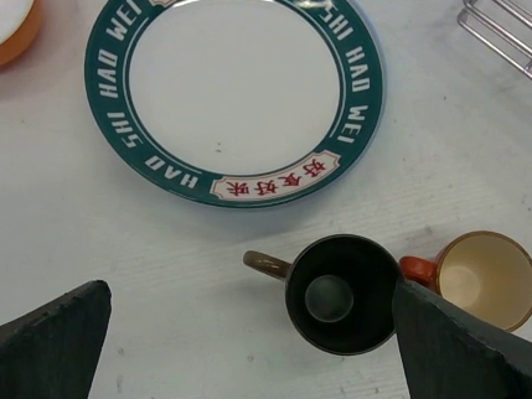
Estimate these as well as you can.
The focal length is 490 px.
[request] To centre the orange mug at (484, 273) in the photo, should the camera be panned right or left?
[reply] Right
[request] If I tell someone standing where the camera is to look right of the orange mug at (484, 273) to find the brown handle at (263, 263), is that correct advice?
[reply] No
